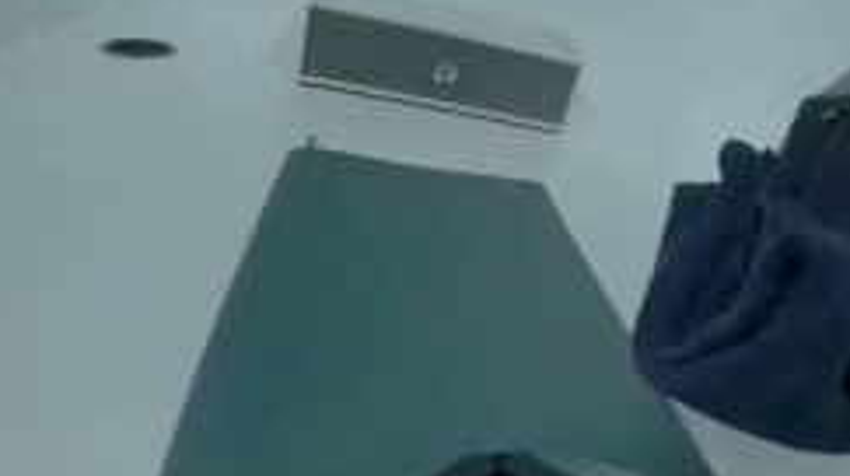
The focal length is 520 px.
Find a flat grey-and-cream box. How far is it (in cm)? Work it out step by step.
Position in the image: (435, 61)
Endpoints: (306, 29), (574, 81)
Apparent size = √((574 − 306)² + (81 − 29)²) = 273 px
True size ≈ 23.8 cm
Depth = focal length × true size / apparent size = 520 × 23.8 / 273 = 45.3 cm
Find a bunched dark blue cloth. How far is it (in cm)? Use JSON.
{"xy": [771, 313], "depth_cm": 10.9}
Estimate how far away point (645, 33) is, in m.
0.625
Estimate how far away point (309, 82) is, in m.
0.435
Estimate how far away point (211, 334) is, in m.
0.155
